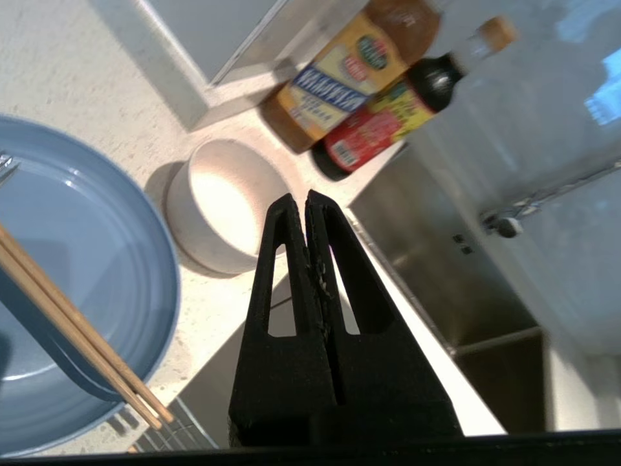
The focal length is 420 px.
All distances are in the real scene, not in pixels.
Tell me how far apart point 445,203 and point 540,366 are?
1.127ft

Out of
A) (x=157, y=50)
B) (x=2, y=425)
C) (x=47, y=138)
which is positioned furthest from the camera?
(x=157, y=50)

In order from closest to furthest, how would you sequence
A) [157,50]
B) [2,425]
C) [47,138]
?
[2,425] < [47,138] < [157,50]

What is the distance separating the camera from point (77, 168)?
272 millimetres

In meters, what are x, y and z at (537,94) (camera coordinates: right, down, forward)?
(0.403, -0.246, 0.782)

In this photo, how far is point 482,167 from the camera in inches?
34.34

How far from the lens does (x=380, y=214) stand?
90.1 cm

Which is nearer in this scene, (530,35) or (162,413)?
(162,413)

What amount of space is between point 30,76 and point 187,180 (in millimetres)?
146

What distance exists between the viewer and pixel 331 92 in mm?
442

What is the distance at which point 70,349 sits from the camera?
225 mm

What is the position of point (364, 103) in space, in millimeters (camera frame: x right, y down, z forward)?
(58, -143, 469)

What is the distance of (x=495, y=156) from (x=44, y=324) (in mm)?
837

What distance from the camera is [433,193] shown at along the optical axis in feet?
2.753

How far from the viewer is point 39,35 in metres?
0.318

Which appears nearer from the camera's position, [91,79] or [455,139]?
[91,79]

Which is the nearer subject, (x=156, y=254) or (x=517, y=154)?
(x=156, y=254)

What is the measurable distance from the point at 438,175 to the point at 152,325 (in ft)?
2.316

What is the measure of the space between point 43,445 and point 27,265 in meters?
0.092

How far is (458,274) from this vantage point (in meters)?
0.891

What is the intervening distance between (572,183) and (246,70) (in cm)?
67.3

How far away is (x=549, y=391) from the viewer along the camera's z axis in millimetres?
737

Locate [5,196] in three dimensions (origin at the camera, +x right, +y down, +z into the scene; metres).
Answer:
(-0.186, -0.022, 0.237)
